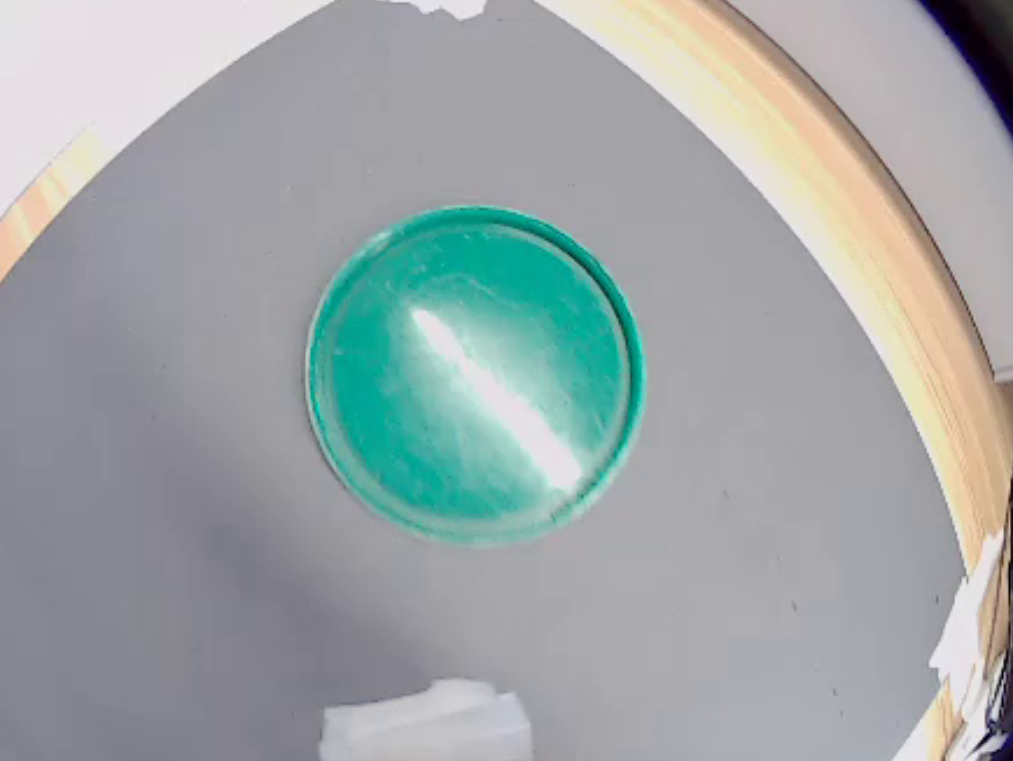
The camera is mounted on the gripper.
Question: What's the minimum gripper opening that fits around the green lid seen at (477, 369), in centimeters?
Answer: In reality, the green lid seen at (477, 369) is 8.7 cm wide.

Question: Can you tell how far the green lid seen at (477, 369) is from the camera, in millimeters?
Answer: In camera coordinates, the green lid seen at (477, 369) has a depth of 169 mm.

